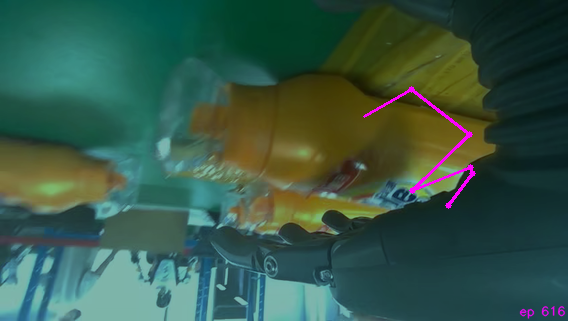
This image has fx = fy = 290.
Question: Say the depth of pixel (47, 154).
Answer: about 11.0 inches

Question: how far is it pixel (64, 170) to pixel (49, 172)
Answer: about 0.5 inches

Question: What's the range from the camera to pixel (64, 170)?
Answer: about 11.2 inches

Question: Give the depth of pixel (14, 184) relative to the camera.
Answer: about 10.5 inches

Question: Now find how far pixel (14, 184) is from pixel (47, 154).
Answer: about 1.5 inches

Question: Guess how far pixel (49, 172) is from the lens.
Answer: about 10.9 inches

